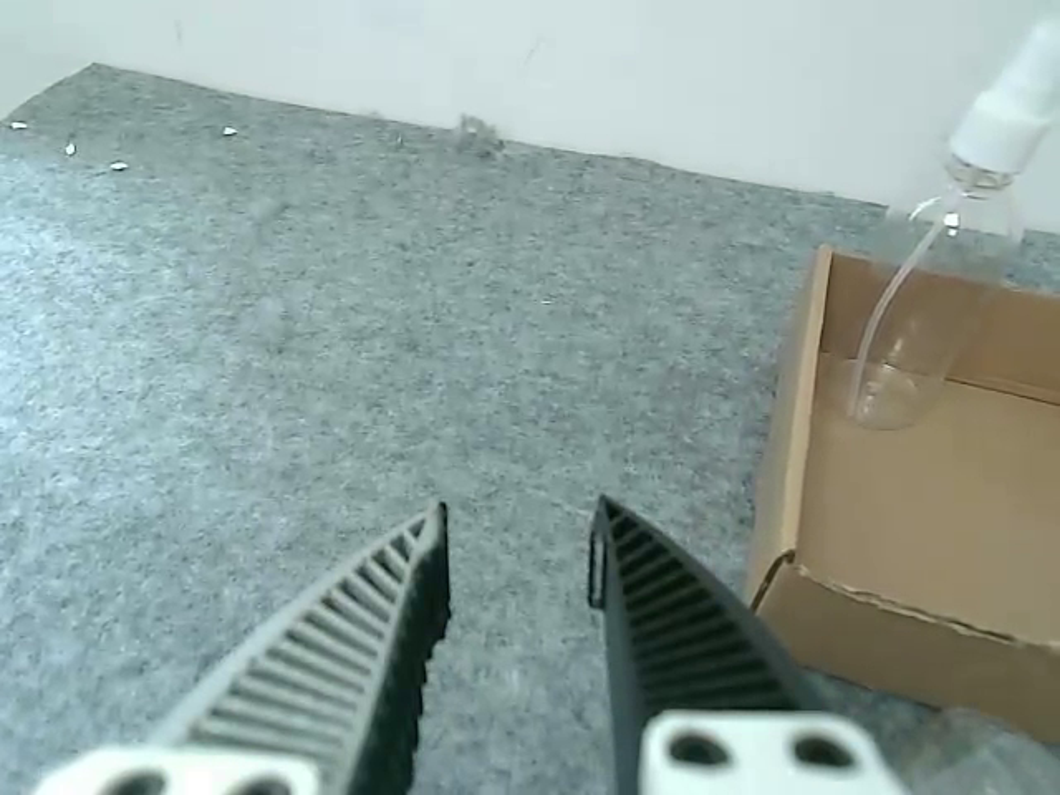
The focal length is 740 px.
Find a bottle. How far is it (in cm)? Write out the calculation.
Location: (958, 231)
Edge pixels: (914, 198), (1016, 251)
Apparent size = sqrt((1016 - 914)^2 + (251 - 198)^2) = 115 px
Actual size ≈ 4.0 cm
Distance from the camera = focal length * actual size / apparent size = 740 * 4.0 / 115 = 25.7 cm
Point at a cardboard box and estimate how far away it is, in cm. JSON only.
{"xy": [903, 575], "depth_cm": 26.7}
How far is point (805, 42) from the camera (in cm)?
40.3
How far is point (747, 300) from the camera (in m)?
0.37
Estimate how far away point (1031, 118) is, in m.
0.24
